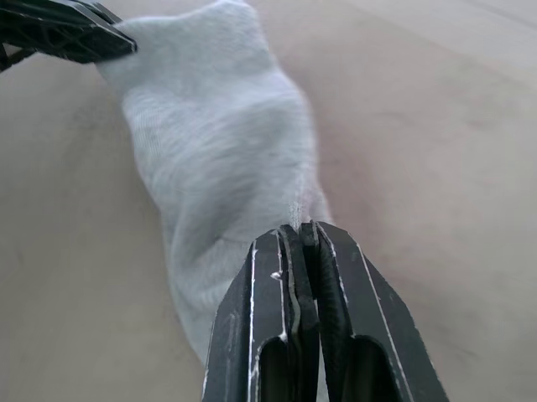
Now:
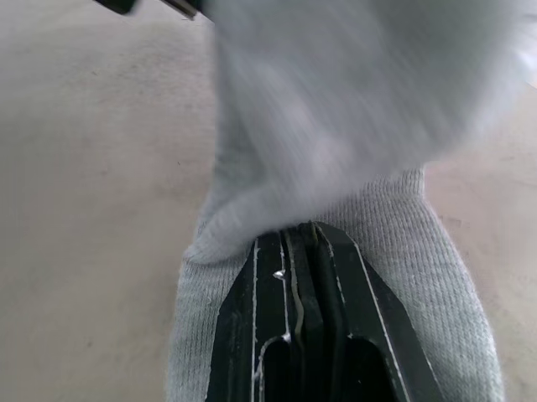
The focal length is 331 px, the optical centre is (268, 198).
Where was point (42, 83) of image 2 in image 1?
[31, 165]
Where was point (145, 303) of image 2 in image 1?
[158, 291]
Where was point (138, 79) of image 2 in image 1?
[98, 137]
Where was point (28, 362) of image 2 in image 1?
[105, 345]
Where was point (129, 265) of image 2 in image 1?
[140, 272]
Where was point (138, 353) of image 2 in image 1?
[163, 319]
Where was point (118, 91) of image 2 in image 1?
[88, 153]
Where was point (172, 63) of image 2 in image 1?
[118, 114]
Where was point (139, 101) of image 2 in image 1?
[106, 156]
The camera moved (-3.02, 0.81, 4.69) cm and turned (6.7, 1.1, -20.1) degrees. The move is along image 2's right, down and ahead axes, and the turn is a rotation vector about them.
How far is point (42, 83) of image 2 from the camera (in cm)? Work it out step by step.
In image 1: (31, 165)
Lens distortion: small
Without the rotation = (31, 165) rotated by (-6.7, -1.1, 20.1) degrees = (45, 123)
Shift in y = 123 - 83 = 40 px
Pixels from centre = 123 - 198 = -75 px
Depth = (focal length * move down - pixels from centre * move ahead) / shift = (331 * 0.81 - (-75) * 4.69) / 40 = (268.11 - (-351.75)) / 40 = 619.86 / 40 = 15.5 cm
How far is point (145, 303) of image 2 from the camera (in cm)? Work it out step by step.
In image 1: (158, 291)
Lens distortion: small
Without the rotation = (158, 291) rotated by (-6.7, -1.1, 20.1) degrees = (114, 287)
Shift in x = 114 - 145 = -31 px
Pixels from centre = 114 - 268 = -154 px
Depth = (focal length * move right - pixels from centre * move ahead) / shift = (331 * (-3.02) - (-154) * 4.69) / (-31) = (-999.62 - (-722.26)) / (-31) = -277.36 / (-31) = 8.9 cm
